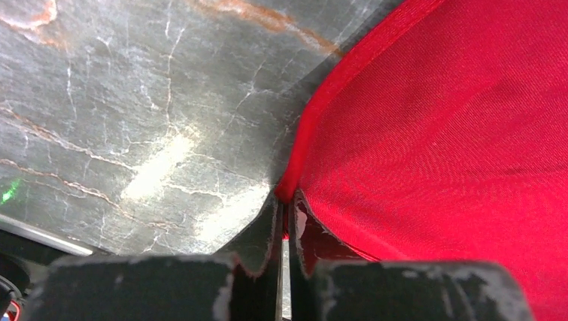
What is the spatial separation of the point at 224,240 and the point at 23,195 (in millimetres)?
94

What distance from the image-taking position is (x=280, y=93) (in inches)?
4.46

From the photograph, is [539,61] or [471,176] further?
[471,176]

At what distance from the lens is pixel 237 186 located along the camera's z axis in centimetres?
14.6

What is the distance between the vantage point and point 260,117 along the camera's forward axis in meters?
0.12

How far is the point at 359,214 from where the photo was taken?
0.519 feet

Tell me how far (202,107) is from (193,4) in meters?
0.04

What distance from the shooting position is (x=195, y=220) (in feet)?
0.53

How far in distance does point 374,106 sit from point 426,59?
2.3 centimetres

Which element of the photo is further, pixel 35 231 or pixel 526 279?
pixel 526 279

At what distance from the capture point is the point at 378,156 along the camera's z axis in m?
0.13

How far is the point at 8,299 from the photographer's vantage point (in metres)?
0.17

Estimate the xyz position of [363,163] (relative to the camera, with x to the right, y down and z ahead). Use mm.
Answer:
(33, 1, 135)

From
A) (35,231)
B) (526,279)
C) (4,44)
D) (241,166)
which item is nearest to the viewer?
(4,44)

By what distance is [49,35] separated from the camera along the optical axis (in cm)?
9.7

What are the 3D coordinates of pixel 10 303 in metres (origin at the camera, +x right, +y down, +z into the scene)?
(-0.145, 0.076, 0.175)

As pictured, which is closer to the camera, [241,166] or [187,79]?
[187,79]

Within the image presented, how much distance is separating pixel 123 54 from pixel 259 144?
0.183 ft

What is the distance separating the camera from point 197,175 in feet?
0.46

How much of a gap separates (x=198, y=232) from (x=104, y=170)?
0.06m

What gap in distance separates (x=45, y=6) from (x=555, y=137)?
7.09 inches

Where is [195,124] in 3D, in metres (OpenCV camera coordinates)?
(-0.033, -0.013, 0.122)

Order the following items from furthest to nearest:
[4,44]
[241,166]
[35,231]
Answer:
1. [35,231]
2. [241,166]
3. [4,44]
